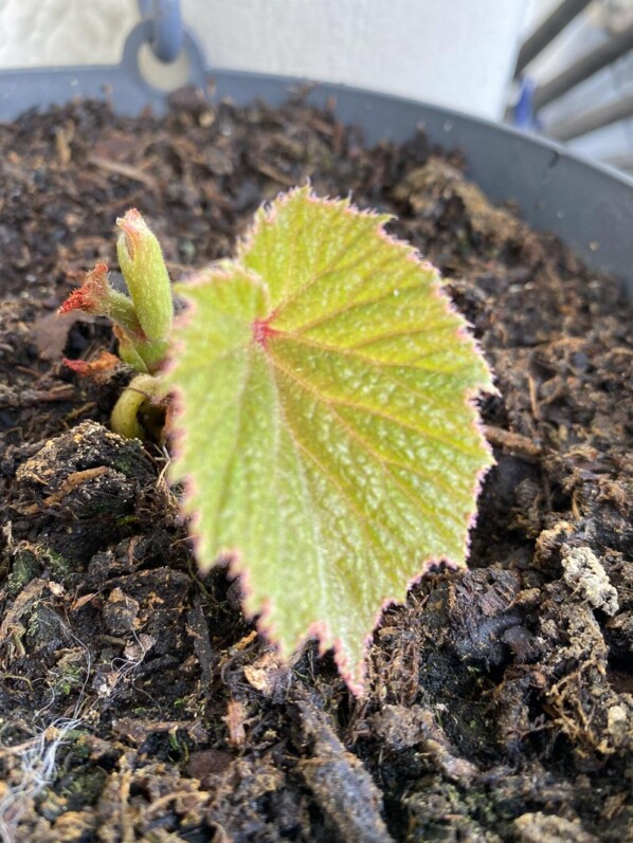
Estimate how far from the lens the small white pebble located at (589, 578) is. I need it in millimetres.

Around 127 mm

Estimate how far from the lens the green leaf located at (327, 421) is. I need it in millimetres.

Around 114 mm

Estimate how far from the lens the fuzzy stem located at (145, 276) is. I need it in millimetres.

Around 124 mm

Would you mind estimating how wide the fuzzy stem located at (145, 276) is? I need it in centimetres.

Around 0.5 cm

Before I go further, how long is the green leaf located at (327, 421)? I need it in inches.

Around 2.0 in

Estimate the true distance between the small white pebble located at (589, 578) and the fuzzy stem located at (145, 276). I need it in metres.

Around 0.059 m

